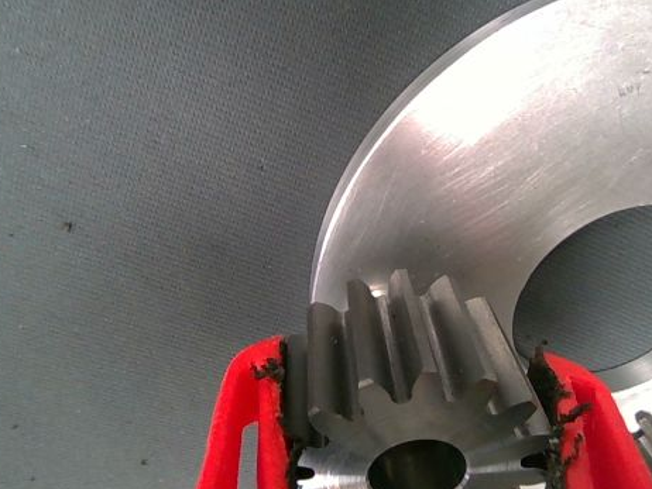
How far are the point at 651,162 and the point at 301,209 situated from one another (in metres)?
0.069

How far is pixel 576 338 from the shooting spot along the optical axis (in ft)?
0.427

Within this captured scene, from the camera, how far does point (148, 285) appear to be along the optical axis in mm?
119

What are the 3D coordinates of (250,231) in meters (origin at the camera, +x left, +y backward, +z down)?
(0.015, -0.114, -0.003)

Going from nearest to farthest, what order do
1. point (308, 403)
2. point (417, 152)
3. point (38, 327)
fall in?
point (308, 403)
point (417, 152)
point (38, 327)

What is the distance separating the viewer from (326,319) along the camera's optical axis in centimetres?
9.2

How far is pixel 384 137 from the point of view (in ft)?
0.323

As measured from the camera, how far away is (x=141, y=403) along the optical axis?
0.442ft

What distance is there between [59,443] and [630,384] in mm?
142

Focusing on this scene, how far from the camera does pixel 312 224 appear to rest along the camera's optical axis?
114 millimetres

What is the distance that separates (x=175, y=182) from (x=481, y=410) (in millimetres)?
69

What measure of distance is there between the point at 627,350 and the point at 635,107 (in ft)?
0.216

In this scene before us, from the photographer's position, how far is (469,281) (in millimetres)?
114

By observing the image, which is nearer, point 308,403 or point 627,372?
point 308,403

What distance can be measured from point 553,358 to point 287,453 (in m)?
0.044

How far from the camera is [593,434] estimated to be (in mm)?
75

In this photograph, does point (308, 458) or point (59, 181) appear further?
point (59, 181)

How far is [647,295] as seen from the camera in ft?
0.417

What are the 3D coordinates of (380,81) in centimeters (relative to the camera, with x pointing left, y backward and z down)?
(-1.0, -10.0, -3.0)

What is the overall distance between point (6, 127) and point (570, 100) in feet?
0.333

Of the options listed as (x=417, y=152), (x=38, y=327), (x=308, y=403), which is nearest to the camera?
(x=308, y=403)

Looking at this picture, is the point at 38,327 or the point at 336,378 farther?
the point at 38,327

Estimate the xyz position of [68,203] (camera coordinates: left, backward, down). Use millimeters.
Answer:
(50, -109, -8)
